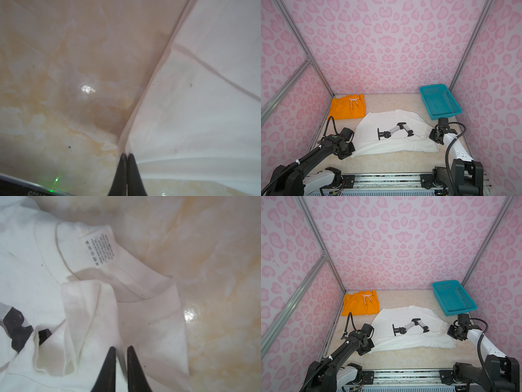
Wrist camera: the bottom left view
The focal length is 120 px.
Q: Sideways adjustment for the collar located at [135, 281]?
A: Right: 0.018 meters.
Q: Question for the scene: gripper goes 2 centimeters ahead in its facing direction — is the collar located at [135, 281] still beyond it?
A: Yes.
